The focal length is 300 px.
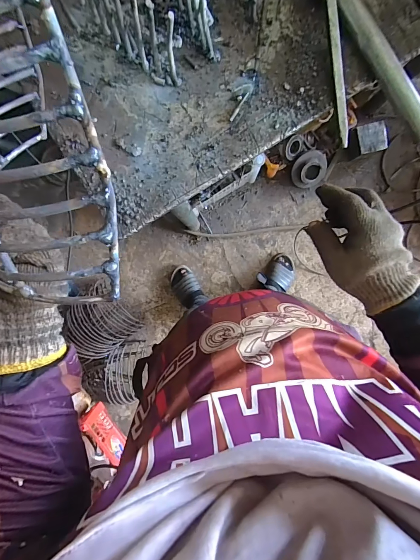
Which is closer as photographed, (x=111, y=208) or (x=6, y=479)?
(x=111, y=208)

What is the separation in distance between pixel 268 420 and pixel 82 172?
318 millimetres

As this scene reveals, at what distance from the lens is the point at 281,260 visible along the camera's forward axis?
4.000 feet

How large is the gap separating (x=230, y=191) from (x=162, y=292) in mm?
497

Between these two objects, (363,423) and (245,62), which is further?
(245,62)

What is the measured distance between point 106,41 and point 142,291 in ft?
3.280

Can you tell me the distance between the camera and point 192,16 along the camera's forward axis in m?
0.331

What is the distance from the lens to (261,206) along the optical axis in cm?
121.7

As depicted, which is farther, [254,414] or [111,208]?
[254,414]

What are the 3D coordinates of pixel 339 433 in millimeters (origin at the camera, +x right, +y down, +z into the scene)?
(90, 107, 213)

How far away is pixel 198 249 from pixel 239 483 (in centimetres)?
109.6

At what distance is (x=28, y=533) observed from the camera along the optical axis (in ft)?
0.777

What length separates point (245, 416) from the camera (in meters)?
0.229

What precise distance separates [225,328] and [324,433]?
0.116 meters

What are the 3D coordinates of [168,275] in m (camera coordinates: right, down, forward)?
(-0.172, -0.018, 1.266)

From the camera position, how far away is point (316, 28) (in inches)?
13.23

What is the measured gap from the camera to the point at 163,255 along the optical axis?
1258mm

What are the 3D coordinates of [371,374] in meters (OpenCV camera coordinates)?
(0.135, 0.079, 0.255)

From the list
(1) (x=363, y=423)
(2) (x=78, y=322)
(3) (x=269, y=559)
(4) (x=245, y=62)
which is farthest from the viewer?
(2) (x=78, y=322)

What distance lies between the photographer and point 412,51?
33.3 centimetres

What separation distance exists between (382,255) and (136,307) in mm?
1084

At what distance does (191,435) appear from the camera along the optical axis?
22.7 cm

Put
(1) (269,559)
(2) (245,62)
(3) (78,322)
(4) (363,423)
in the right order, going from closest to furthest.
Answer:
(1) (269,559) → (4) (363,423) → (2) (245,62) → (3) (78,322)
